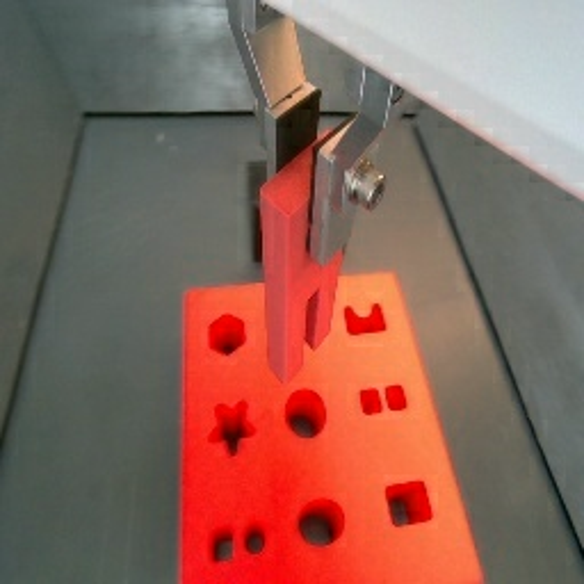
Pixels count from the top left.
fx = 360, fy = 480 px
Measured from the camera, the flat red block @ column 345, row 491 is 292 mm away.
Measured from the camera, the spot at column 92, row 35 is 495 mm away.
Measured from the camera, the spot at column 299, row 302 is 158 mm away.
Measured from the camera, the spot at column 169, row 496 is 325 mm away.
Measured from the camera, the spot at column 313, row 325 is 192 mm away.
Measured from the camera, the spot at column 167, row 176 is 509 mm away.
